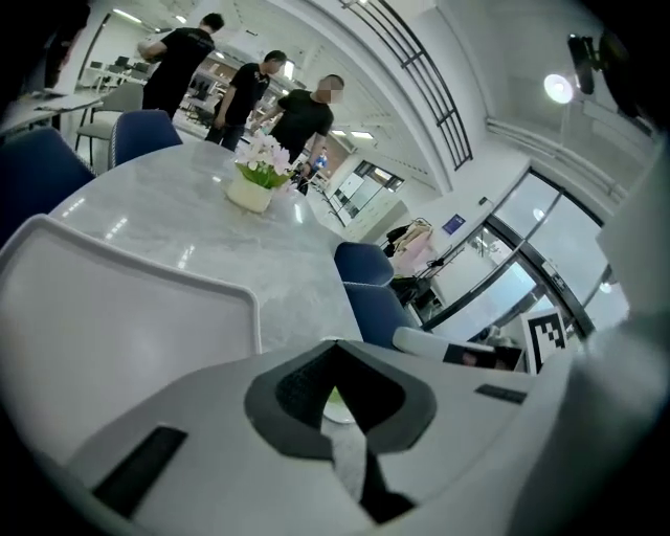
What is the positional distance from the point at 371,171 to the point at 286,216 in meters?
5.89

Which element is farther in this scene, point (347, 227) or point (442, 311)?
point (347, 227)

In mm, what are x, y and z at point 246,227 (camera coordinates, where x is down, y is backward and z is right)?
(-91, -353, -214)

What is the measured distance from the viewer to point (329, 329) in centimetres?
31.4

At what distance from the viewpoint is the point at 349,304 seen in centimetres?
42.9

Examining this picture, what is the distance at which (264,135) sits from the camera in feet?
1.04

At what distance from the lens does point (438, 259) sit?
2812mm

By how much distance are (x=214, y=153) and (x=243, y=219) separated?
481mm

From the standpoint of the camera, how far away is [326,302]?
36.8 centimetres

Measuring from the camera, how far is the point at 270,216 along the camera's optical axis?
471 millimetres

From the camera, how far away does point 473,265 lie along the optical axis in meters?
2.58

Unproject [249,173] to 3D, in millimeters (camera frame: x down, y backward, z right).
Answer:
(-230, -337, -211)

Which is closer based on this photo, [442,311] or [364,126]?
[442,311]

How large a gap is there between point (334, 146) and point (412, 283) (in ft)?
18.64

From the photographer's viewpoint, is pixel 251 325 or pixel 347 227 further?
pixel 347 227

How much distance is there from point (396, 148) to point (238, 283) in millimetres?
5007

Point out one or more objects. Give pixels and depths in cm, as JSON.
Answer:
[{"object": "bowl", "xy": [337, 411], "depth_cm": 20.4}]

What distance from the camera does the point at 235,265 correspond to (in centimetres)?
26.2
